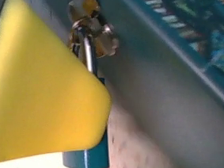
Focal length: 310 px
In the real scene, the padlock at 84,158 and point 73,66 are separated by 0.031 m, point to point.
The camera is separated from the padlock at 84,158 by 0.086 m.
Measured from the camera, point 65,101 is 0.068 m away.
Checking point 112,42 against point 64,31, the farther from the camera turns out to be point 64,31.
